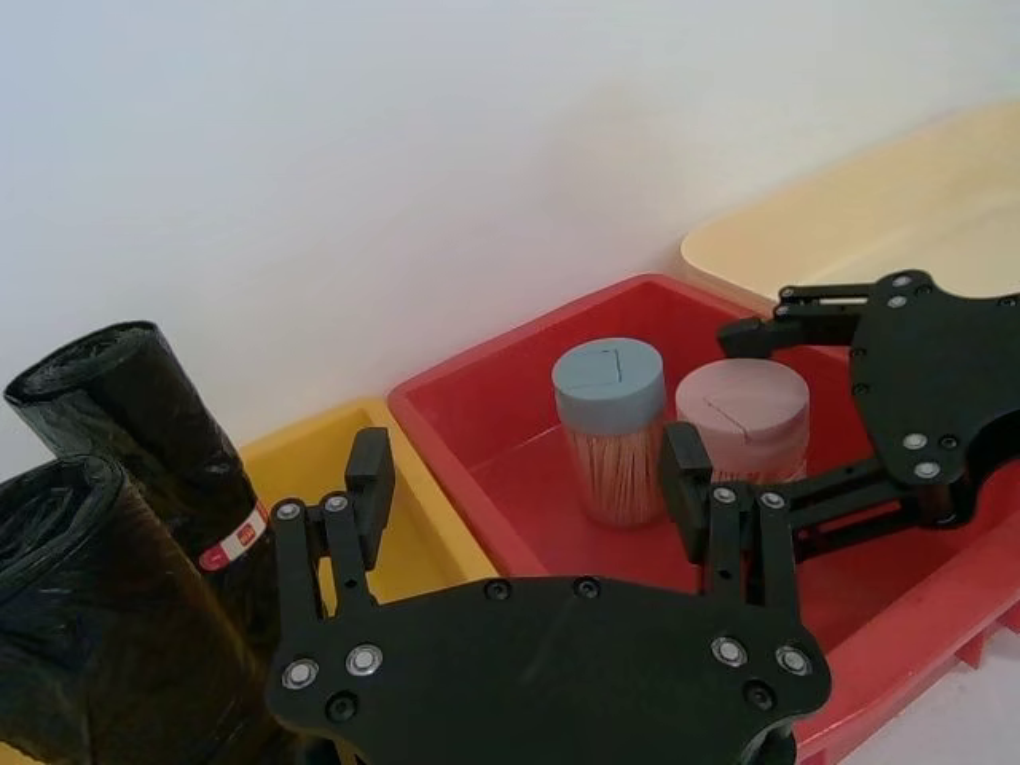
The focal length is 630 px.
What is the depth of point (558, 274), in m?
0.377
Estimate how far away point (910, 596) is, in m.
0.181
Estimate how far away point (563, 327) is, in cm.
36.8
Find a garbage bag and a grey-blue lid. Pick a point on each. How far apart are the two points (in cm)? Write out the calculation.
Garbage bag: pixel (115, 397), depth ≈ 20.1 cm
Grey-blue lid: pixel (608, 381), depth ≈ 27.9 cm
Gap across the image ≈ 17.1 cm
Depth gap = 27.9 - 20.1 = 7.8 cm
Distance = sqrt(gap across the image^2 + depth gap^2) = sqrt(17.1^2 + 7.8^2) = 18.8 cm
